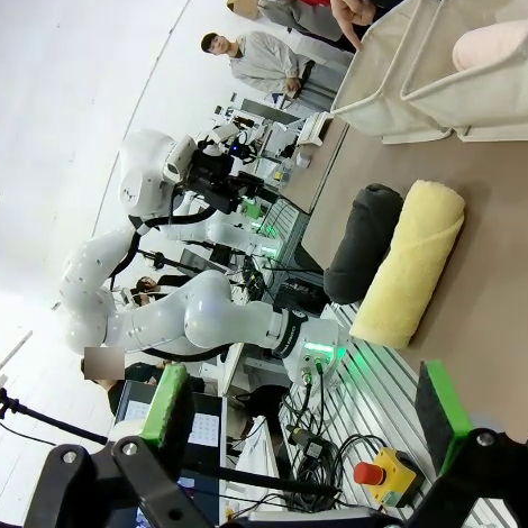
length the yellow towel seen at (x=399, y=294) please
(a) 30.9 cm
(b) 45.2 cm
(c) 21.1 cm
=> c
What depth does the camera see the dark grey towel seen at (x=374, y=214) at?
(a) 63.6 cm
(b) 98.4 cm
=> a
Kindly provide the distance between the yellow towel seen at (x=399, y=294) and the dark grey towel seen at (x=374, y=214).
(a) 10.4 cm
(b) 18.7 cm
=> b
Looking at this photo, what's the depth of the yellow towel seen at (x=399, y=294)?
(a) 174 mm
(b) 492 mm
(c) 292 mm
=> b
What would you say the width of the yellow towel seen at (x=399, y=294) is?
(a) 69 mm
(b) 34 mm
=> a
